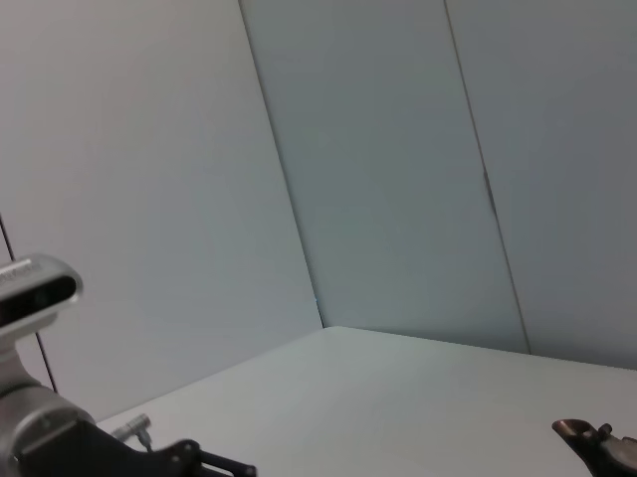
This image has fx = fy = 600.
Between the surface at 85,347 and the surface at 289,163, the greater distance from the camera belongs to the surface at 289,163.
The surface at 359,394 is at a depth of 25.9 inches.
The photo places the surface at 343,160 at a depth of 33.2 inches.
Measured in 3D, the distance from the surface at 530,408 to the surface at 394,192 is 13.5 inches.
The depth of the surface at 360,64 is 30.1 inches.
